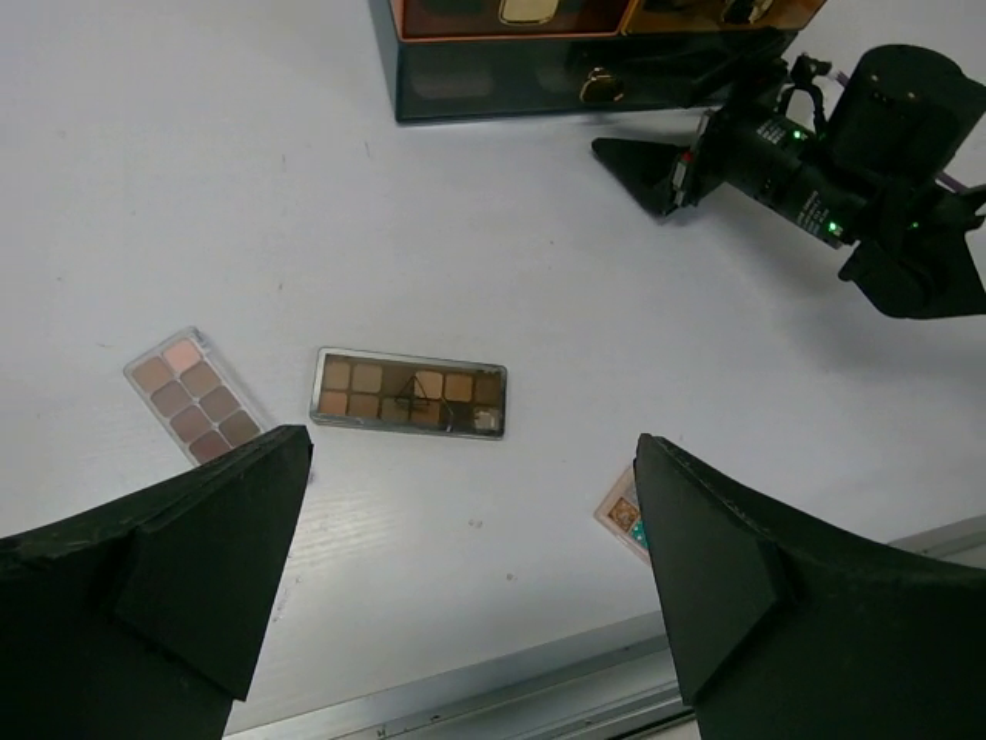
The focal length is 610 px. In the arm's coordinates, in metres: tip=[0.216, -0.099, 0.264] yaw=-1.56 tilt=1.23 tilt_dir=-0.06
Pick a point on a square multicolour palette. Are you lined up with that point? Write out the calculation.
Square multicolour palette: pixel (618, 512)
Spot straight below the gripper: (407, 535)
Error right in the picture ≈ 0.142 m
Error up in the picture ≈ 0.017 m
Picture right, in the arm's axes = (cos(yaw), sin(yaw)) = (cos(-1.56), sin(-1.56)) = (0.011, -1.000)
Picture up, in the arm's axes = (-sin(yaw), cos(yaw)) = (1.000, 0.011)
Move = error right × picture right + error up × picture up = 0.142 × (0.011, -1.000) + 0.017 × (1.000, 0.011) = (0.019, -0.142) m
New position = tip + move = (0.216, -0.099) + (0.019, -0.142) = (0.235, -0.241) m
Length of the move = √(0.019² + (-0.142)²) = 0.143 m
Lined up (within 0.02 m)? 0.143 ≥ 0.02, so no
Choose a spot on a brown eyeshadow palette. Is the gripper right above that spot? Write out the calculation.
Brown eyeshadow palette: pixel (364, 389)
Spot straight below the gripper: (407, 535)
Error right in the picture ≈ -0.034 m
Error up in the picture ≈ 0.093 m
Picture right, in the arm's axes = (cos(yaw), sin(yaw)) = (cos(-1.56), sin(-1.56)) = (0.011, -1.000)
Picture up, in the arm's axes = (-sin(yaw), cos(yaw)) = (1.000, 0.011)
Move = error right × picture right + error up × picture up = -0.034 × (0.011, -1.000) + 0.093 × (1.000, 0.011) = (0.093, 0.035) m
New position = tip + move = (0.216, -0.099) + (0.093, 0.035) = (0.309, -0.064) m
Length of the move = √(0.093² + 0.035²) = 0.099 m
Lined up (within 0.02 m)? 0.099 ≥ 0.02, so no
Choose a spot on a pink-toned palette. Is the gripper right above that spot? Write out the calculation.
Pink-toned palette: pixel (182, 381)
Spot straight below the gripper: (407, 535)
Error right in the picture ≈ -0.148 m
Error up in the picture ≈ 0.092 m
Picture right, in the arm's axes = (cos(yaw), sin(yaw)) = (cos(-1.56), sin(-1.56)) = (0.011, -1.000)
Picture up, in the arm's axes = (-sin(yaw), cos(yaw)) = (1.000, 0.011)
Move = error right × picture right + error up × picture up = -0.148 × (0.011, -1.000) + 0.092 × (1.000, 0.011) = (0.090, 0.149) m
New position = tip + move = (0.216, -0.099) + (0.090, 0.149) = (0.306, 0.050) m
Length of the move = √(0.090² + 0.149²) = 0.174 m
Lined up (within 0.02 m)? 0.174 ≥ 0.02, so no
